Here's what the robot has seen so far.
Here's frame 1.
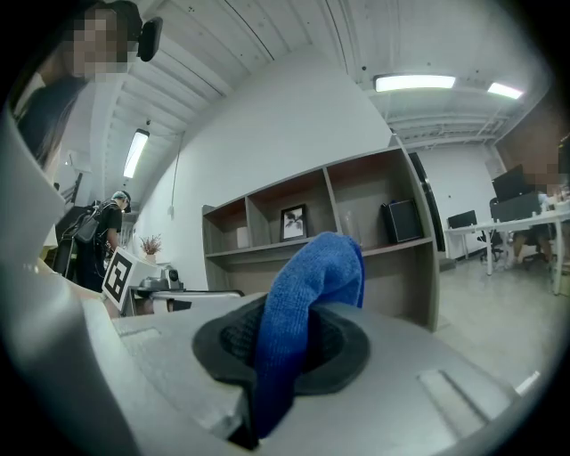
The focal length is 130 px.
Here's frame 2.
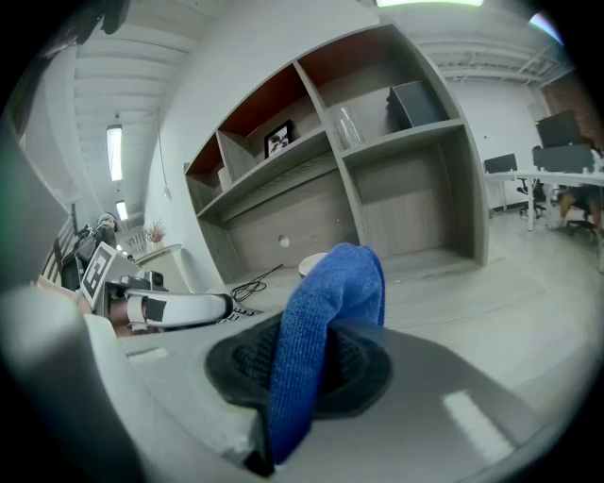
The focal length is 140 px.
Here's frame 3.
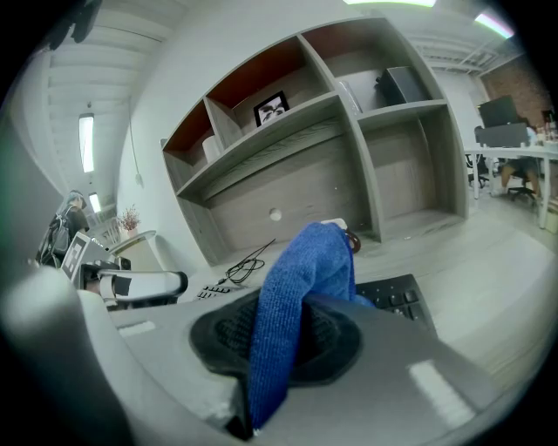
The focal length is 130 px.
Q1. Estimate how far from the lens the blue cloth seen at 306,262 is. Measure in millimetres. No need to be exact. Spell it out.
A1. eighty-one millimetres

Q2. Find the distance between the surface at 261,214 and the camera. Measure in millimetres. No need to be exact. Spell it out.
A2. five hundred one millimetres

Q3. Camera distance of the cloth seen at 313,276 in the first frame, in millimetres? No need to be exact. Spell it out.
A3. eighty millimetres

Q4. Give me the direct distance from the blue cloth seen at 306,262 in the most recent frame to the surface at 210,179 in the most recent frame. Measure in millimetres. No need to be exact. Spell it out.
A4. five hundred fourteen millimetres

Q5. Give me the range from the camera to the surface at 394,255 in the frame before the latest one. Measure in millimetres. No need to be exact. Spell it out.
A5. three hundred sixty-nine millimetres

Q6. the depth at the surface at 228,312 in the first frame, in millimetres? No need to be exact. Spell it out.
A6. sixty-six millimetres

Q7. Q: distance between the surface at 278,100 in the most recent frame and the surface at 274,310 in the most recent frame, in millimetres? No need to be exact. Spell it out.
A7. four hundred ninety-five millimetres

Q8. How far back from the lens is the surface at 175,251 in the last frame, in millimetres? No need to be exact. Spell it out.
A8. one thousand thirteen millimetres

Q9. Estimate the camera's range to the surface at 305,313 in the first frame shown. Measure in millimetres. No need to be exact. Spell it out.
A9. seventy-three millimetres

